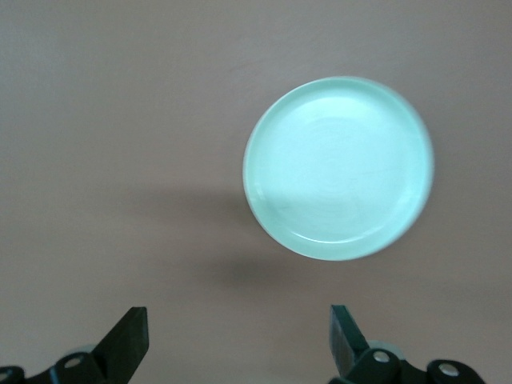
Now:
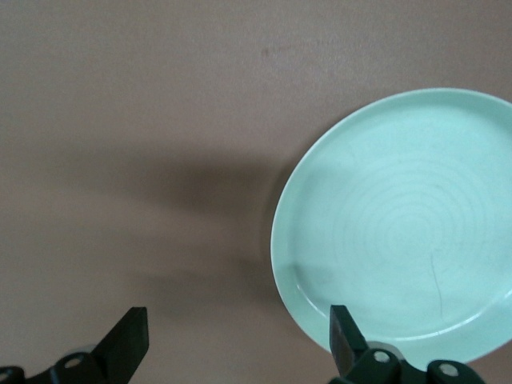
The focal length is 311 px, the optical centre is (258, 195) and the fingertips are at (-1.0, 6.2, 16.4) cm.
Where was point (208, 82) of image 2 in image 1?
[200, 91]
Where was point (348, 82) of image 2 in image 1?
[281, 80]
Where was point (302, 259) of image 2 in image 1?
[268, 192]
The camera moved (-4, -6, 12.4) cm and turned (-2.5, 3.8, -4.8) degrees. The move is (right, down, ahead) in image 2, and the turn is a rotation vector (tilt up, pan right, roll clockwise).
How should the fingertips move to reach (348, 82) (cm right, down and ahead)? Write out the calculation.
Same point in image 1: (281, 80)
Lens distortion: small
Without the rotation = (281, 80) rotated by (2.5, -3.8, 4.8) degrees = (271, 66)
Shift in x = 271 - 348 = -77 px
Pixels from centre = 271 - 258 = 13 px
Depth = (focal length · move right - pixels from centre · move ahead) / shift = (311 · (-4) - 13 · 12.4) / (-77) = (-1244 - 161.2) / (-77) = -1405.2 / (-77) = 18.2 cm
Right of the camera = (x - centre x) · depth / focal length = (348 - 258) · 18.2 / 311 = 5.3 cm
Down from the camera = (y - centre y) · depth / focal length = (82 - 195) · 18.2 / 311 = -6.6 cm
Offset = (right, down, depth) - fingertips = (5.3, -6.6, 18.2) - (-1.0, 6.2, 16.4) = (6.3, -12.8, 1.8) cm
Between the fingers? no
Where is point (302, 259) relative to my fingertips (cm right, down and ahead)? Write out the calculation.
Same point in image 1: (268, 192)
Lens distortion: small
Without the rotation = (268, 192) rotated by (2.5, -3.8, 4.8) degrees = (248, 178)
Shift in y = 178 - 259 = -81 px
Pixels from centre = 178 - 195 = -17 px
Depth = (focal length · move down - pixels from centre · move ahead) / shift = (311 · (-6) - (-17) · 12.4) / (-81) = (-1866 - (-210.8)) / (-81) = -1655.2 / (-81) = 20.4 cm
Right of the camera = (x - centre x) · depth / focal length = (302 - 258) · 20.4 / 311 = 2.9 cm
Down from the camera = (y - centre y) · depth / focal length = (259 - 195) · 20.4 / 311 = 4.2 cm
Offset = (right, down, depth) - fingertips = (2.9, 4.2, 20.4) - (-1.0, 6.2, 16.4) = (3.9, -2.0, 4.0) cm
Between the fingers? no
